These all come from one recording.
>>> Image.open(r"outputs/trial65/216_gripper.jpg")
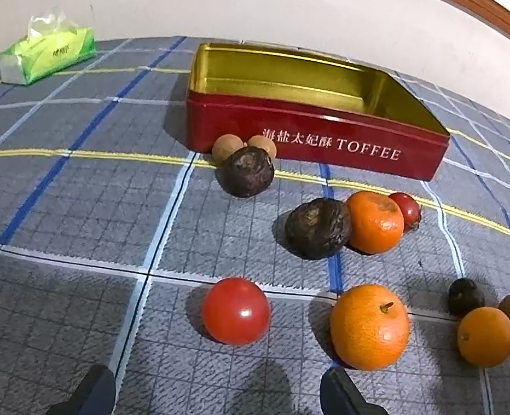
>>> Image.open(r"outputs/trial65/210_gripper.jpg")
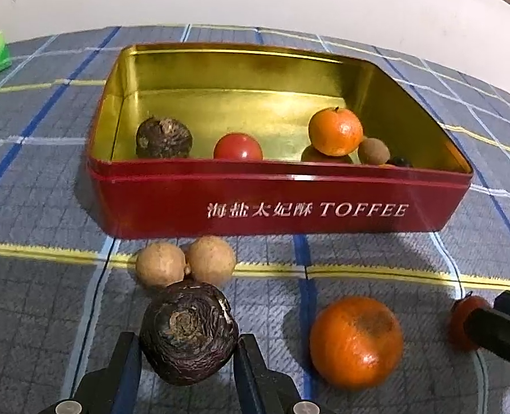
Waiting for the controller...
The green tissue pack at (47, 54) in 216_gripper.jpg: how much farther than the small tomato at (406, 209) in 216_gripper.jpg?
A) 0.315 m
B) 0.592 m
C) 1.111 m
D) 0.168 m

D

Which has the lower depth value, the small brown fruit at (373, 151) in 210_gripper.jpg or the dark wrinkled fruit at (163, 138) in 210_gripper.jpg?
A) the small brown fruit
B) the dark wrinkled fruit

B

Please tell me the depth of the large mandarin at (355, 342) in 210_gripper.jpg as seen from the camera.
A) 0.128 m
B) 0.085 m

A

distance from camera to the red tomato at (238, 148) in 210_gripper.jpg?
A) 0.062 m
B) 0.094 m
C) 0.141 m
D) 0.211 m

D

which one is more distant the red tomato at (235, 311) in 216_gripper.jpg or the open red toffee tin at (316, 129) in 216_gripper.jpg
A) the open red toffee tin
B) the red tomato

A

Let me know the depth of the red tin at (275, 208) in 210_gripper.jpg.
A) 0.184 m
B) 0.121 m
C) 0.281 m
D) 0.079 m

A

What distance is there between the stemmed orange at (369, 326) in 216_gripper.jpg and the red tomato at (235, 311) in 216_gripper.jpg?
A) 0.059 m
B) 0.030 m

A

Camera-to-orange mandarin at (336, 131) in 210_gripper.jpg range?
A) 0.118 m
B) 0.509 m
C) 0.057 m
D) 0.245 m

D

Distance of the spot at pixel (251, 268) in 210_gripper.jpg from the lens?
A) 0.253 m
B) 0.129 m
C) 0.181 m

C

